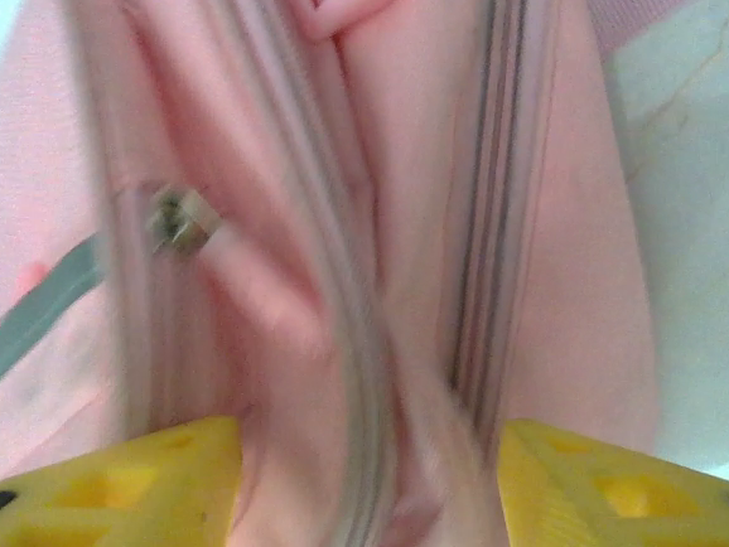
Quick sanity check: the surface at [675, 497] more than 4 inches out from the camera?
Nope
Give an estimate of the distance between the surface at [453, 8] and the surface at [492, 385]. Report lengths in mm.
87 millimetres
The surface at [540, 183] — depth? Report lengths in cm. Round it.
12 centimetres
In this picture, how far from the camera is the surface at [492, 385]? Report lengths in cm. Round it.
12 centimetres
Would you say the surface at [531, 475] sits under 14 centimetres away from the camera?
Yep
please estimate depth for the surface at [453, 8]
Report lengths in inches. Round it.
4 inches
